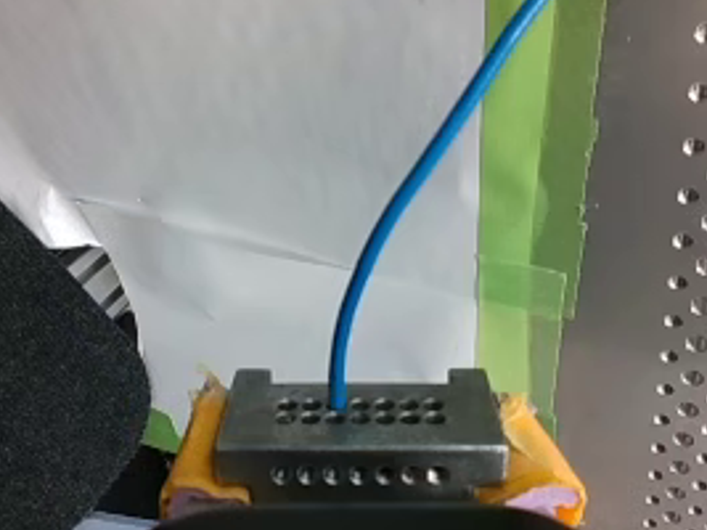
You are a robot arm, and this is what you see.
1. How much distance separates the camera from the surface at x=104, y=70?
about 15.9 in
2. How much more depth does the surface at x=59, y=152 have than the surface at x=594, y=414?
about 3.6 in
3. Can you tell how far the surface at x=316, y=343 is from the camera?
about 17.7 in
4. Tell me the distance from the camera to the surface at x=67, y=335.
about 20.6 in
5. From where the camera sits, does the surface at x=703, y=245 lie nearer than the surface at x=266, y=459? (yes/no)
no
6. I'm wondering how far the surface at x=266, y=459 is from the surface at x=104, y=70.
about 13.3 in
